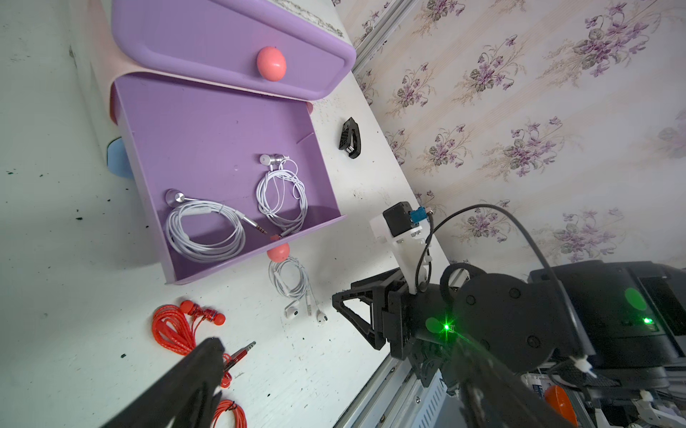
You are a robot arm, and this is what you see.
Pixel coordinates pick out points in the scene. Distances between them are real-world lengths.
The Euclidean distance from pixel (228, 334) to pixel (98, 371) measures 4.1 in.
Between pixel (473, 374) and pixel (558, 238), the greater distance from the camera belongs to pixel (558, 238).
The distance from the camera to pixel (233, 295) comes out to 11.5 in.
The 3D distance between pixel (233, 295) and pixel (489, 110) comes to 29.2 in.
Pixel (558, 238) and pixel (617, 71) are 14.0 in apart.
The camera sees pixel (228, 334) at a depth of 10.7 in.
